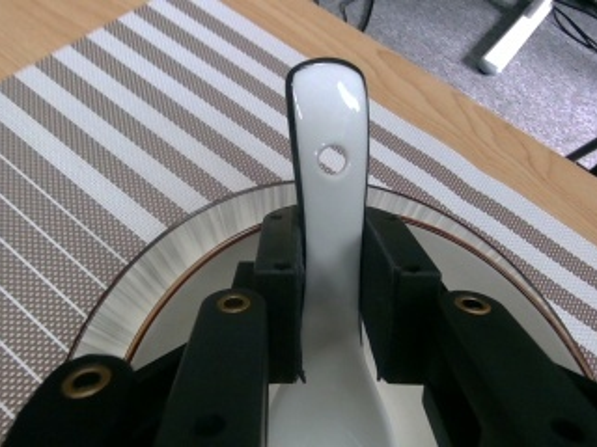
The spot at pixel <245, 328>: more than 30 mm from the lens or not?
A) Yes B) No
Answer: A
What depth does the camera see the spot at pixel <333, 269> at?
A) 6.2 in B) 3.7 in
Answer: B
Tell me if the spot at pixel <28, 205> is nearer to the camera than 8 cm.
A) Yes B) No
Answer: B
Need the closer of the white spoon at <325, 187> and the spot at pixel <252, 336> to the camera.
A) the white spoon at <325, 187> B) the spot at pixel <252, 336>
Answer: B
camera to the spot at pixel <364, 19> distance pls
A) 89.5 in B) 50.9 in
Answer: B
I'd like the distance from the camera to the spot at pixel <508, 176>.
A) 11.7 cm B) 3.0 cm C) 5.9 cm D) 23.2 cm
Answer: D
